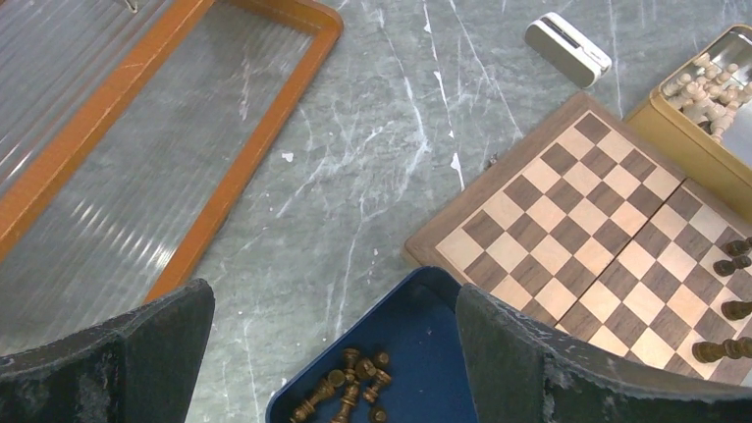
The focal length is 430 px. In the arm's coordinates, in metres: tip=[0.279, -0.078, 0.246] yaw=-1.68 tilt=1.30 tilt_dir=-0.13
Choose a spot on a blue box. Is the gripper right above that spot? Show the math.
Blue box: pixel (407, 328)
Where the gripper would land: (319, 358)
Gap right in the image ~ 0.079 m
Gap up in the image ~ 0.036 m
Image right, in the arm's axes = (cos(yaw), sin(yaw)) = (cos(-1.68), sin(-1.68)) = (-0.109, -0.994)
Image up, in the arm's axes = (-sin(yaw), cos(yaw)) = (0.994, -0.109)
Move = gap right * image right + gap up * image up = 0.079 * (-0.109, -0.994) + 0.036 * (0.994, -0.109) = (0.027, -0.082) m
Goal = tip + move = (0.279, -0.078) + (0.027, -0.082) = (0.306, -0.160) m
Distance to move = sqrt(0.027**2 + (-0.082)**2) = 0.086 m
Lined up (within 0.02 m)? 0.086 >= 0.02, so no
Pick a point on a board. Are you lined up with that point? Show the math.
Board: pixel (647, 311)
Where the gripper would land: (319, 358)
Gap right in the image ~ 0.295 m
Gap up in the image ~ 0.052 m
Image right, in the arm's axes = (cos(yaw), sin(yaw)) = (cos(-1.68), sin(-1.68)) = (-0.109, -0.994)
Image up, in the arm's axes = (-sin(yaw), cos(yaw)) = (0.994, -0.109)
Move = gap right * image right + gap up * image up = 0.295 * (-0.109, -0.994) + 0.052 * (0.994, -0.109) = (0.020, -0.299) m
Goal = tip + move = (0.279, -0.078) + (0.020, -0.299) = (0.299, -0.377) m
Distance to move = sqrt(0.020**2 + (-0.299)**2) = 0.300 m
Lined up (within 0.02 m)? 0.300 >= 0.02, so no
